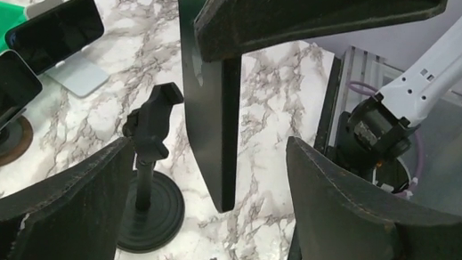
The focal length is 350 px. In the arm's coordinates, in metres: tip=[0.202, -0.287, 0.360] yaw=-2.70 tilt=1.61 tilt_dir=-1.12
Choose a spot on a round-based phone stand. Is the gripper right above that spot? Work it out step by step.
Round-based phone stand: pixel (13, 141)
Going straight down, the gripper lands at: (209, 145)
Error right in the picture ≈ -0.233 m
Error up in the picture ≈ 0.200 m
Picture right, in the arm's axes = (cos(yaw), sin(yaw)) = (cos(-2.70), sin(-2.70)) = (-0.904, -0.427)
Picture up, in the arm's axes = (-sin(yaw), cos(yaw)) = (0.427, -0.904)
Move = error right × picture right + error up × picture up = -0.233 × (-0.904, -0.427) + 0.200 × (0.427, -0.904) = (0.296, -0.081) m
Target = tip + move = (0.202, -0.287) + (0.296, -0.081) = (0.498, -0.368) m
Distance to move = √(0.296² + (-0.081)²) = 0.307 m
Lined up (within 0.02 m)? 0.307 ≥ 0.02, so no
